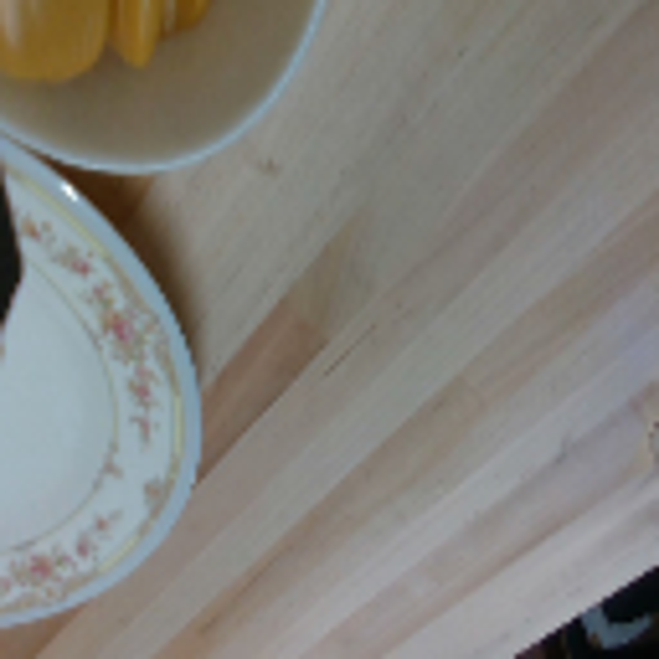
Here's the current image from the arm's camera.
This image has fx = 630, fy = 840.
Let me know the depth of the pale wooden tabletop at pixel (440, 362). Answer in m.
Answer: about 0.303 meters
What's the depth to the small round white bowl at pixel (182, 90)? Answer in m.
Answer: about 0.178 meters
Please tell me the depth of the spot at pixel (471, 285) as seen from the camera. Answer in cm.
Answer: about 28.0 centimeters
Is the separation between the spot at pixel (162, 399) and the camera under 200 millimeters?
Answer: no
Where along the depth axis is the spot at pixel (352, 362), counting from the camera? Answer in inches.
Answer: about 11.6 inches
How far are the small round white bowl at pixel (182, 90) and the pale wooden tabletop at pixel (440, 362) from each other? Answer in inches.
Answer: about 6.6 inches
